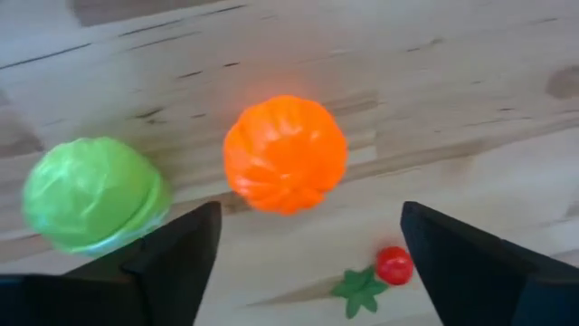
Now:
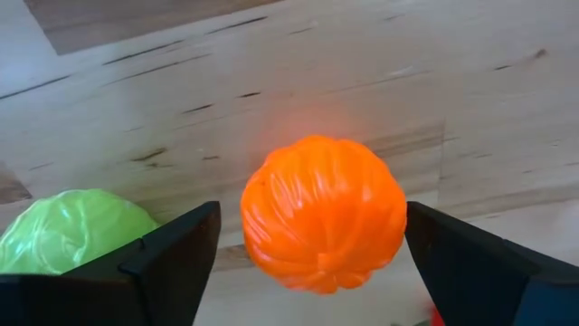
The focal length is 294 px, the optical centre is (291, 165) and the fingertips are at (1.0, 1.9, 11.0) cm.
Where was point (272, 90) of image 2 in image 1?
[248, 61]
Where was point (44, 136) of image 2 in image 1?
[61, 95]
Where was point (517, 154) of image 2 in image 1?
[430, 117]
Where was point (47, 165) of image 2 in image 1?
[60, 121]
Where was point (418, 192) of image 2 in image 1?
[361, 147]
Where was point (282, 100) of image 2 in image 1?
[255, 70]
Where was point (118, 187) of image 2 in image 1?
[121, 140]
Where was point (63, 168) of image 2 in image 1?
[75, 123]
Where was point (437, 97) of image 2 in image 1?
[369, 70]
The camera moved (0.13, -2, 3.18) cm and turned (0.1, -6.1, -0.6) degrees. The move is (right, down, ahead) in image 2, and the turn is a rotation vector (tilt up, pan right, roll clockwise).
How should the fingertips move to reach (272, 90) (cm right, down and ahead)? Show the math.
In image 1: (248, 61)
Lens distortion: small
Corrected for the turn = (248, 61) rotated by (-0.1, 6.1, 0.6) degrees = (281, 62)
Parallax in y = 62 - 90 = -28 px
Pixels from centre = 62 - 165 = -103 px
Depth = (focal length * move down - pixels from centre * move ahead) / parallax = (294 * (-2) - (-103) * 3.18) / (-28) = (-588 - (-327.54)) / (-28) = -260.46 / (-28) = 9.3 cm
Right of the camera = (x - centre x) * depth / focal length = (272 - 291) * 9.3 / 294 = -0.6 cm
Down from the camera = (y - centre y) * depth / focal length = (90 - 165) * 9.3 / 294 = -2.4 cm
Offset = (right, down, depth) - fingertips = (-0.6, -2.4, 9.3) - (1.0, 1.9, 11.0) = (-1.6, -4.3, -1.7) cm
Between the fingers? no
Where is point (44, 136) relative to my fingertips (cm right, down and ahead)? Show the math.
In image 1: (61, 95)
Lens distortion: small
Corrected for the turn = (61, 95) rotated by (-0.1, 6.1, 0.6) degrees = (108, 98)
Parallax in x = 108 - 44 = 64 px
Pixels from centre = 108 - 291 = -183 px
Depth = (focal length * move right - pixels from centre * move ahead) / parallax = (294 * 0.13 - (-183) * 3.18) / 64 = (38.22 - (-581.94)) / 64 = 620.16 / 64 = 9.7 cm
Right of the camera ≈ -8.3 cm
Down from the camera ≈ -1.0 cm
Offset = (right, down, depth) - fingertips = (-8.3, -1.0, 9.7) - (1.0, 1.9, 11.0) = (-9.3, -2.9, -1.3) cm
Between the fingers? no
